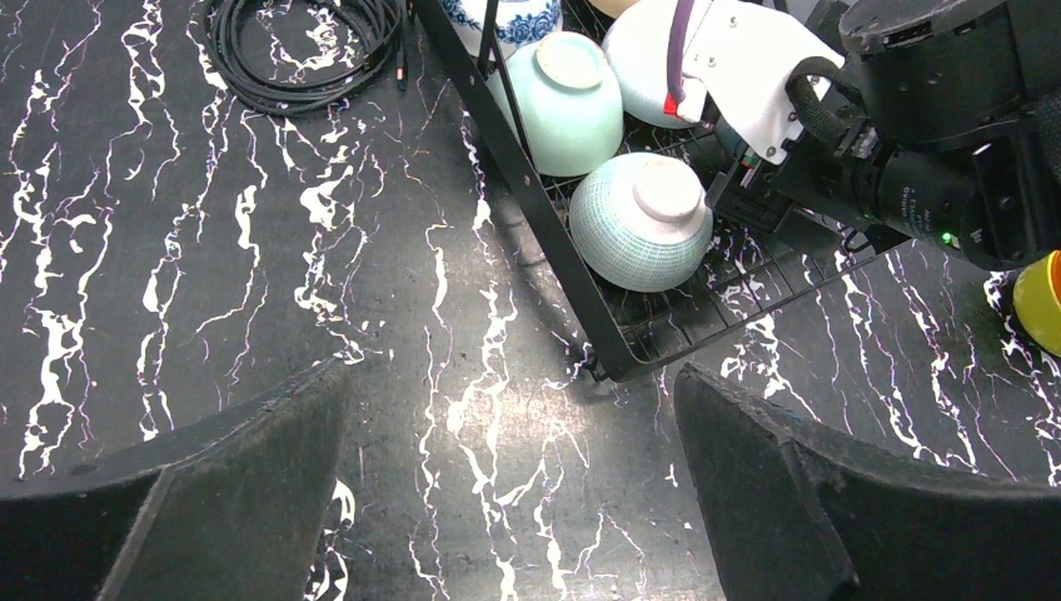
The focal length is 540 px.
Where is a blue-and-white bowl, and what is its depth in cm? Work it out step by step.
Position in the image: (642, 219)
Edges: (641, 153), (641, 292)
Size in pixels = 292 − 153 = 139 px
Real size ≈ 10.1 cm
Depth = focal length × real size / size in pixels = 540 × 10.1 / 139 = 39.2 cm
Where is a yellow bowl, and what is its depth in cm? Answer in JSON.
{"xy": [1036, 294], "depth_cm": 45.7}
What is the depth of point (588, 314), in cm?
37.1
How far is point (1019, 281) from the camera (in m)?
0.485
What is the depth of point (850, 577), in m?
0.071
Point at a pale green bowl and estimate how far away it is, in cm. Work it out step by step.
Position in the image: (564, 84)
Edges: (522, 117), (619, 89)
Size in pixels = √((619 − 522)² + (117 − 89)²) = 101 px
Real size ≈ 7.8 cm
Depth = focal length × real size / size in pixels = 540 × 7.8 / 101 = 41.7 cm
